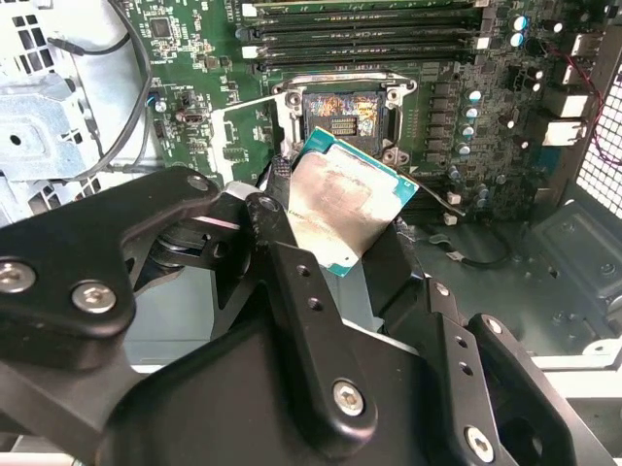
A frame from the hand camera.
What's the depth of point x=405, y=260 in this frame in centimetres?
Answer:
About 12.5 cm.
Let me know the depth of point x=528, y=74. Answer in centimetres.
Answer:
About 26.1 cm.
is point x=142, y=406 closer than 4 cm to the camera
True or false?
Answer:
False.
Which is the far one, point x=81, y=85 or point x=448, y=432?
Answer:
Point x=81, y=85.
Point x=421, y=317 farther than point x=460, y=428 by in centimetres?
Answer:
About 3.8 cm.
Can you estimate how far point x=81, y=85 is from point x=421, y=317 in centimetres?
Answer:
About 29.9 cm.
